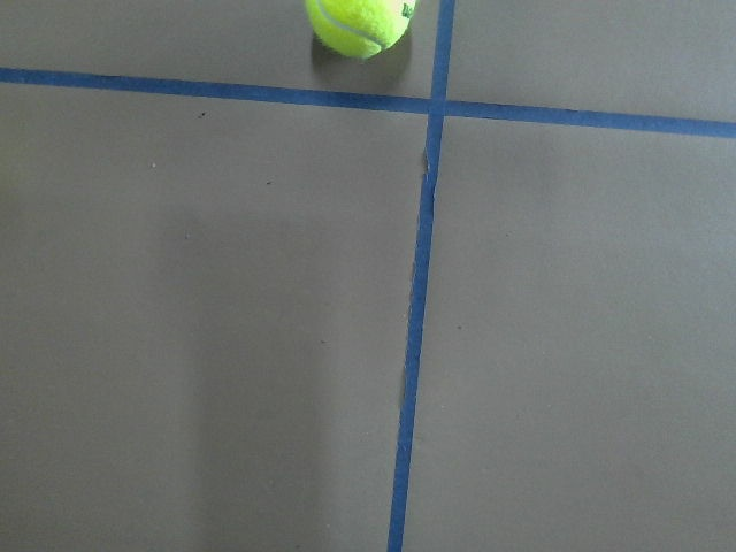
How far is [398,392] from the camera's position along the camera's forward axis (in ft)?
1.21

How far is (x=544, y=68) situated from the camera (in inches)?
13.91

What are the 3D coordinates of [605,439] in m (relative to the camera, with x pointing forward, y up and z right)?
(0.363, -0.113, 0.161)

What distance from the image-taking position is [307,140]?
0.36 meters

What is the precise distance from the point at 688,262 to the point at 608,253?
53mm

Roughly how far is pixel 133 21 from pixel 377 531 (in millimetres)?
392

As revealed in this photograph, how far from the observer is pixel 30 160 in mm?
372

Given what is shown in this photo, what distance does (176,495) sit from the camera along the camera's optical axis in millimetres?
377

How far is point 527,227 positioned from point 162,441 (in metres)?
0.29

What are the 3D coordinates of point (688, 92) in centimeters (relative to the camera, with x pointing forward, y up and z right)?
(35.0, 12.0, 21.0)

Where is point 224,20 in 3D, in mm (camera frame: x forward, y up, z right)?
(362, 173, -98)

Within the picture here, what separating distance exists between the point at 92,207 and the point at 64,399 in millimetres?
138

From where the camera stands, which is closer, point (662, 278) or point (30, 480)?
point (662, 278)

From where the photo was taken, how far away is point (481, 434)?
36.6 centimetres

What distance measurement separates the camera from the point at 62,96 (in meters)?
0.37

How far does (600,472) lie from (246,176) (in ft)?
1.04

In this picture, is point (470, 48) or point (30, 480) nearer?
point (470, 48)

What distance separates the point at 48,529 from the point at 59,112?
11.75 inches

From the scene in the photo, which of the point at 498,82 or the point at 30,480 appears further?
the point at 30,480

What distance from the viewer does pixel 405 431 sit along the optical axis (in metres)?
0.37

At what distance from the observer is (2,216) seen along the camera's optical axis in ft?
1.23
